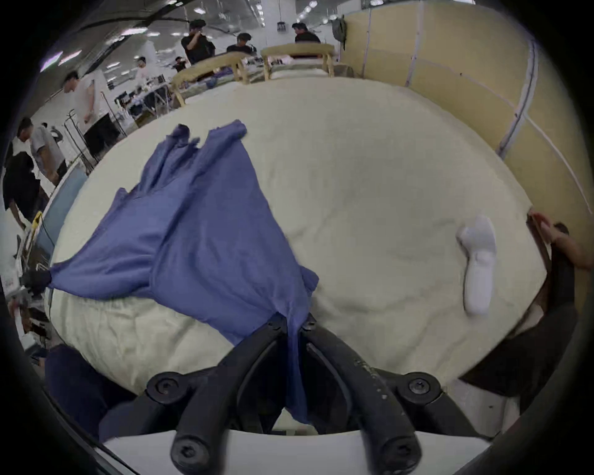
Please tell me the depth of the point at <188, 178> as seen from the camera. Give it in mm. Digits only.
211
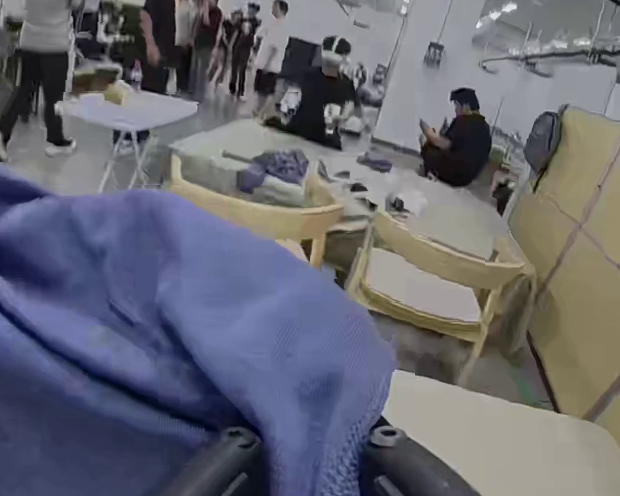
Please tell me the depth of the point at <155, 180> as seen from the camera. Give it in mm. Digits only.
2069
